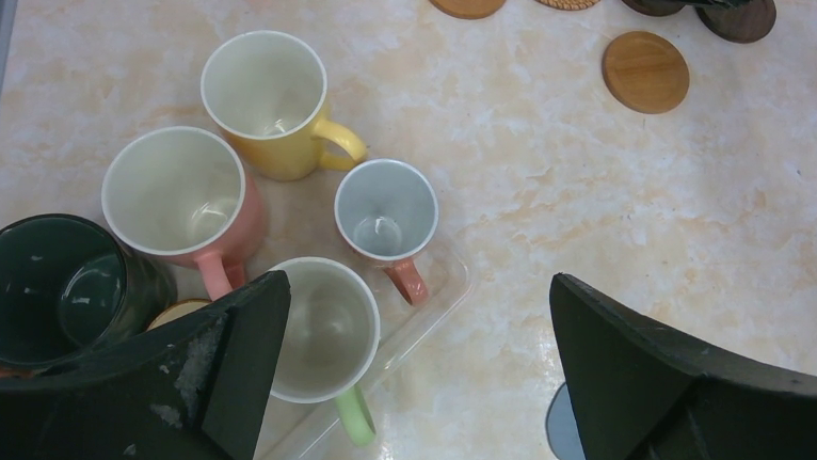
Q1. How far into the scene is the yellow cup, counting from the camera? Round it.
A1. approx. 38cm

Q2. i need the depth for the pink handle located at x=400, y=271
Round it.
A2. approx. 31cm

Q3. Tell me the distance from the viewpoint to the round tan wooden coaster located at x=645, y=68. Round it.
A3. approx. 46cm

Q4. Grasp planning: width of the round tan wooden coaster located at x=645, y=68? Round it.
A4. approx. 9cm

